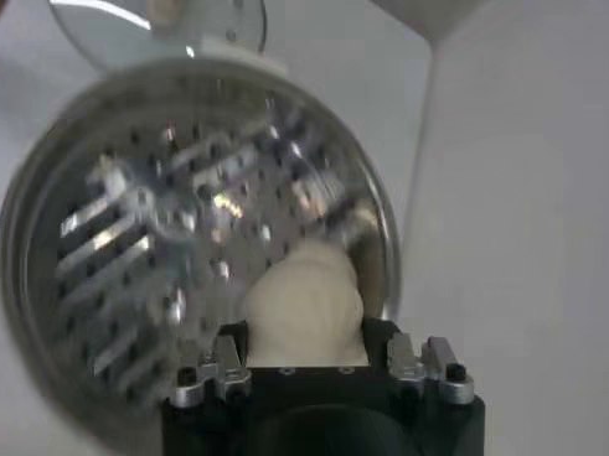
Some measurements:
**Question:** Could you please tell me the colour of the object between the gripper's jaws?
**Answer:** It is a creamy off-white colour.

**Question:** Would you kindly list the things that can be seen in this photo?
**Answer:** There is a round metal steamer with holes, a pale rounded object, part of a clear round item that looks like a glass lid, a white surface, and a black and silver gripper.

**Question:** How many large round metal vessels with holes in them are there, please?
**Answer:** Just one.

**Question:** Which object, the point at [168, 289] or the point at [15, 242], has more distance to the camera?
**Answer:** the point at [168, 289]

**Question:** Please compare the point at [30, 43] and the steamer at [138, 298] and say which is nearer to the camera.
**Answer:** the steamer at [138, 298]

